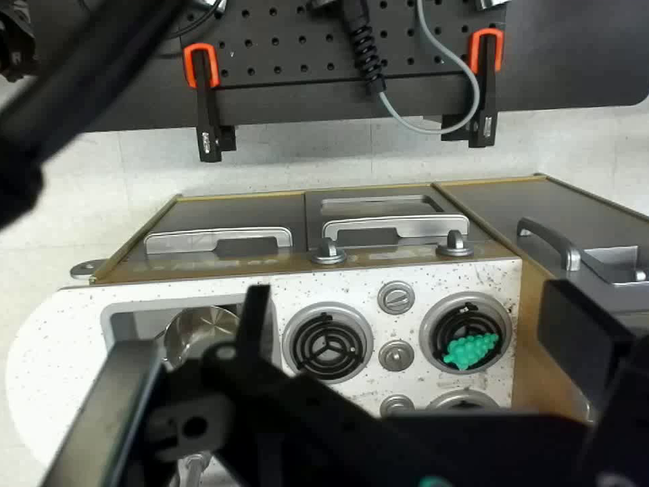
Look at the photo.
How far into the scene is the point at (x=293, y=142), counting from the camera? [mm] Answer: 1191
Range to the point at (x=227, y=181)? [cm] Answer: 120.8
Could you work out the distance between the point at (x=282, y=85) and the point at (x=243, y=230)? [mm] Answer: 360
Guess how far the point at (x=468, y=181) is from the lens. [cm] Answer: 114.9
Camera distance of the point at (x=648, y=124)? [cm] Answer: 119.2
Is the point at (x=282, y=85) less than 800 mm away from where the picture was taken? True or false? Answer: true
